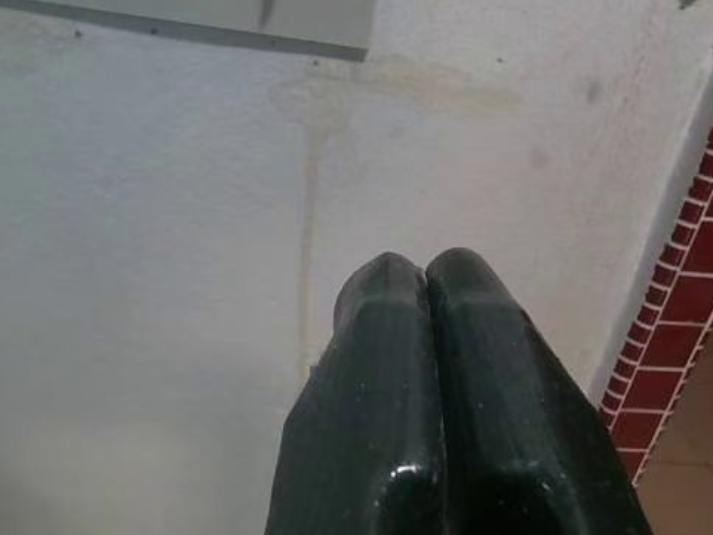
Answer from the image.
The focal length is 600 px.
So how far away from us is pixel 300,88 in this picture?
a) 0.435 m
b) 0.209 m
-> a
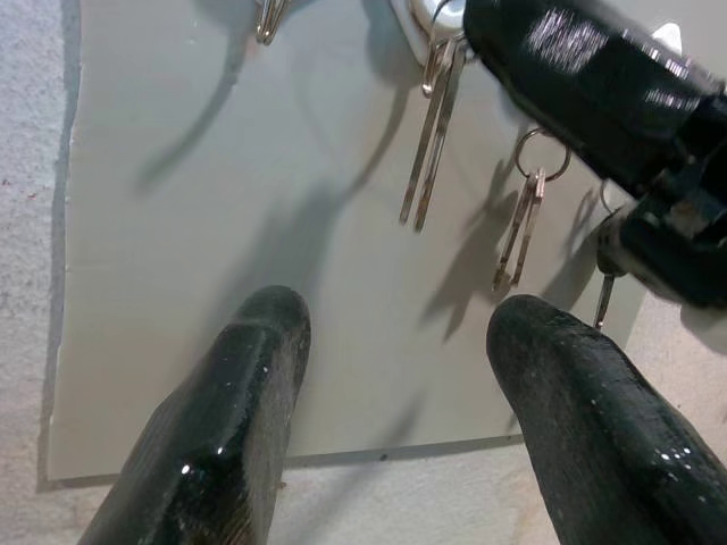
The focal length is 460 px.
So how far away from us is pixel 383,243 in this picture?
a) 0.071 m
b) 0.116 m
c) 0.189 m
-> c
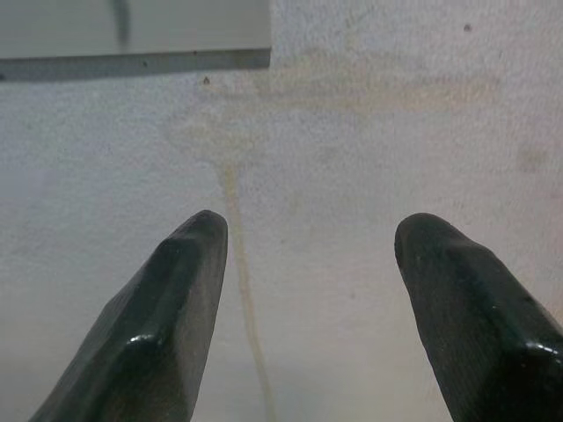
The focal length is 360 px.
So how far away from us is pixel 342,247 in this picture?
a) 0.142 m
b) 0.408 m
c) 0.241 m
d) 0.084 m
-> c
